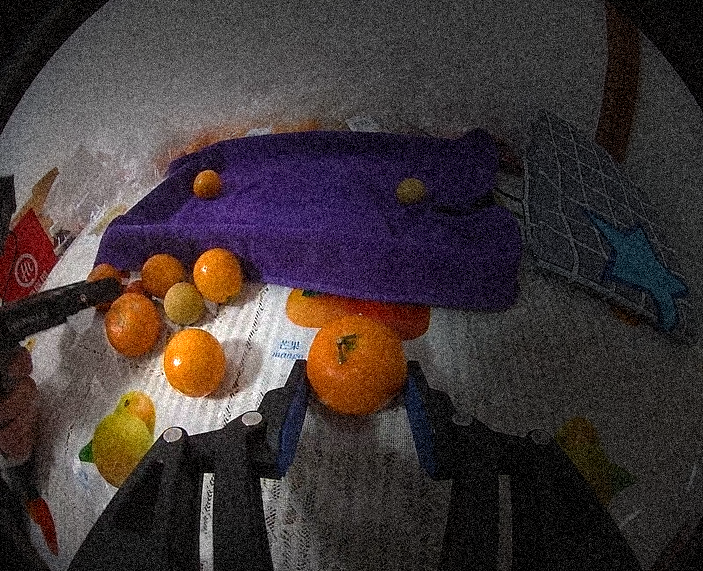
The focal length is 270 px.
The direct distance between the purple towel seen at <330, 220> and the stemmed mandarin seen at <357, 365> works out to 138 mm.
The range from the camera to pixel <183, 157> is 254 mm.
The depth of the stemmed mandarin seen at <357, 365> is 97 mm.
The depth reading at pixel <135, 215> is 189 mm.
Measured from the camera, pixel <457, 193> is 228 mm away.
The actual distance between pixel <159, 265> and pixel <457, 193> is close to 253 mm.
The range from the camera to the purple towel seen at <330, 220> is 203 mm.
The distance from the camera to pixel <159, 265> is 147 mm.
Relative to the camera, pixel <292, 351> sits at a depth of 137 mm.
